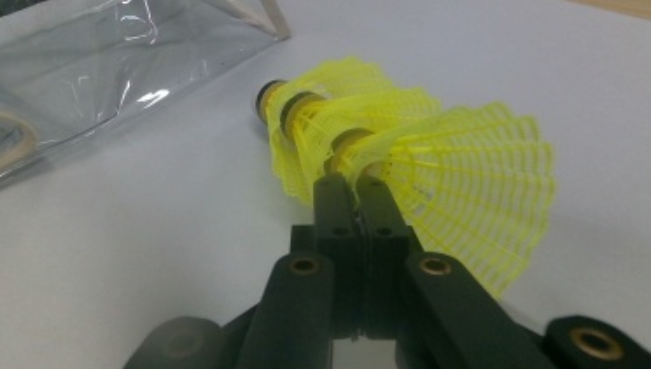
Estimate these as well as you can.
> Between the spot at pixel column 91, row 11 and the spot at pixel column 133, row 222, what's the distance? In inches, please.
11.3in
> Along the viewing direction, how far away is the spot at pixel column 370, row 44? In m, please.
0.263m
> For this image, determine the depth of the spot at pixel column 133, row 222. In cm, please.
18.2cm
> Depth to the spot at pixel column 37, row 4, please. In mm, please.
378mm
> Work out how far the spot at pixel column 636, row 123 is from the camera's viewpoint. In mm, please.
189mm
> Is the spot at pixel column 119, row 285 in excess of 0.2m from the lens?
no
